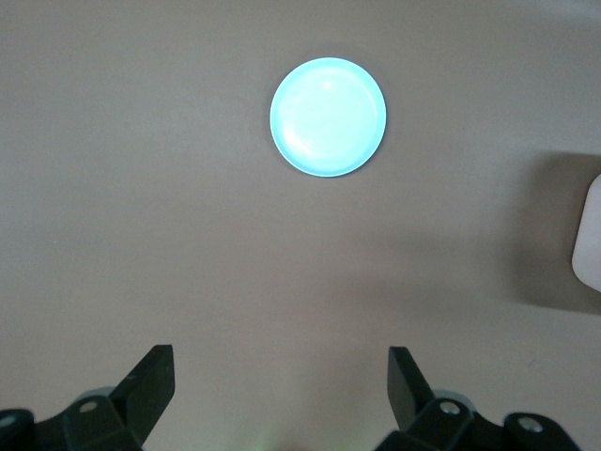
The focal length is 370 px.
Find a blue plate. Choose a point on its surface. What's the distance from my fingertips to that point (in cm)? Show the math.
Where the fingertips would meet: pixel (280, 367), depth ≈ 16.4 cm
Blue plate: pixel (329, 107), depth ≈ 58.9 cm
Ahead = object depth - fingertip depth = 58.9 - 16.4 = 42.5 cm
Right of the fingertips ≈ 5.2 cm
Down from the fingertips ≈ -26.0 cm
Distance = sqrt(ahead^2 + right^2 + down^2) = sqrt(42.5^2 + 5.2^2 + (-26.0)^2) = 50.1 cm
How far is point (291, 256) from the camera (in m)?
0.636
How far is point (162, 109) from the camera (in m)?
0.616
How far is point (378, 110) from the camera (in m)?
0.576
